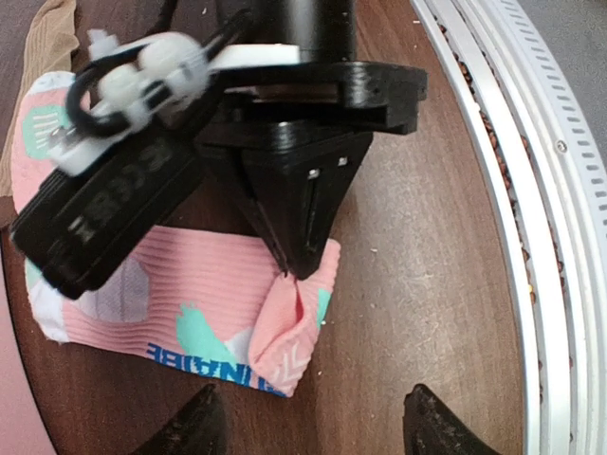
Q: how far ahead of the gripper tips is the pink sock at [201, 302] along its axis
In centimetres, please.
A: ~8.0 cm
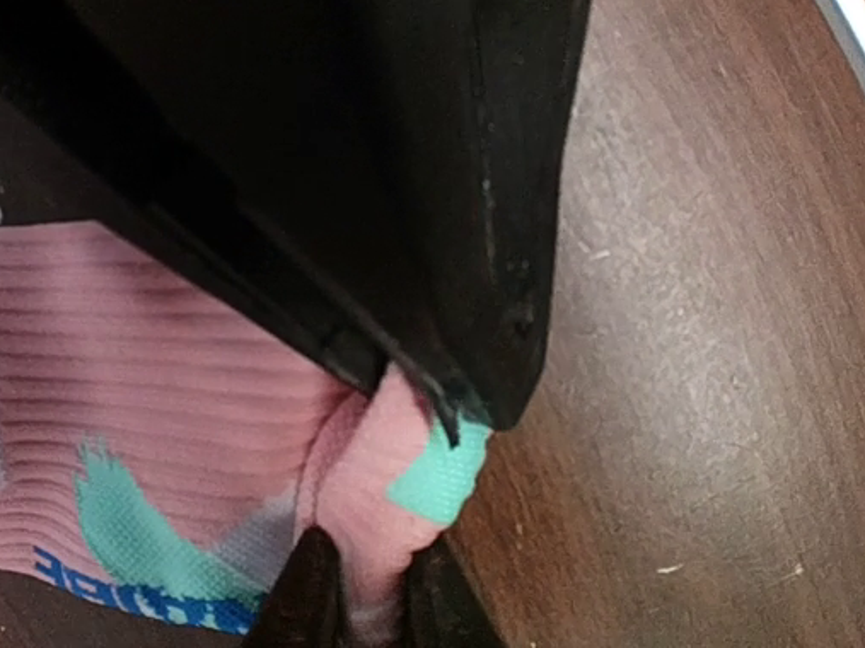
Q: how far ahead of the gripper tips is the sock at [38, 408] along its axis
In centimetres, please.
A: ~1.9 cm
